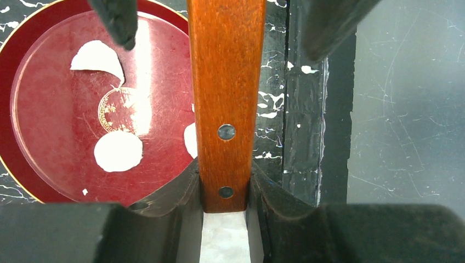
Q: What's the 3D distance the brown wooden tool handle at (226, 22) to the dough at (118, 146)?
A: 11.8 inches
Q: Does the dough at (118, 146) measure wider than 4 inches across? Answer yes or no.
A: no
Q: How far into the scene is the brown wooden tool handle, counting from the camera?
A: 2.9 inches
